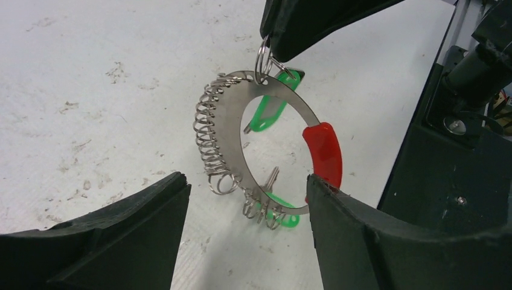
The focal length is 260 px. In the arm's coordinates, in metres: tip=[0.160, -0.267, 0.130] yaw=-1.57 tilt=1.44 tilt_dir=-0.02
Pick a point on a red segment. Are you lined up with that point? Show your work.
Red segment: pixel (319, 135)
Going straight down, the gripper lands at: (234, 230)
Gap right in the image: about 0.037 m
Gap up in the image: about 0.016 m
Image right, in the arm's axes = (cos(yaw), sin(yaw)) = (cos(-1.57), sin(-1.57)) = (0.001, -1.000)
Image up, in the arm's axes = (-sin(yaw), cos(yaw)) = (1.000, 0.001)
Move = gap right * image right + gap up * image up = 0.037 * (0.001, -1.000) + 0.016 * (1.000, 0.001) = (0.016, -0.037) m
Target = tip + move = (0.160, -0.267) + (0.016, -0.037) = (0.176, -0.304) m
Distance to move = sqrt(0.016^2 + (-0.037)^2) = 0.040 m
Lined up (within 0.02 m)? 0.040 >= 0.02, so no
